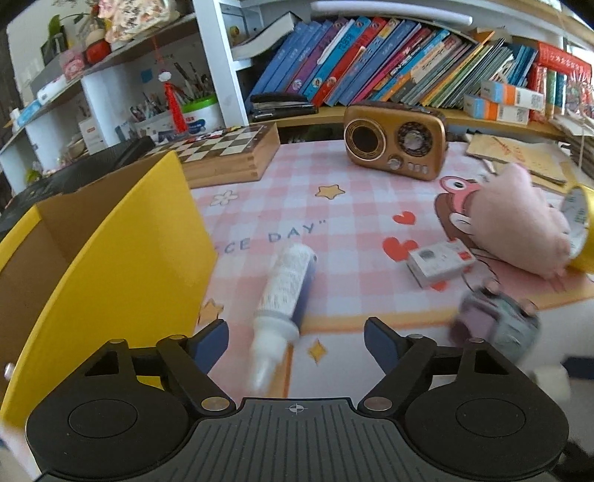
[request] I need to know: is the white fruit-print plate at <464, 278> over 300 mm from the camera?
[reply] I can't see the white fruit-print plate here.
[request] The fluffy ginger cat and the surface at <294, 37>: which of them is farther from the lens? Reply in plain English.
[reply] There isn't a fluffy ginger cat in this view.
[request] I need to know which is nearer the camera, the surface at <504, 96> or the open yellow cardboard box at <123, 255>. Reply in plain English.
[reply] The nearer one is the open yellow cardboard box at <123, 255>.
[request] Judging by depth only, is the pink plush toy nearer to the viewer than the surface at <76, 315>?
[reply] no
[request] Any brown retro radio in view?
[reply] yes
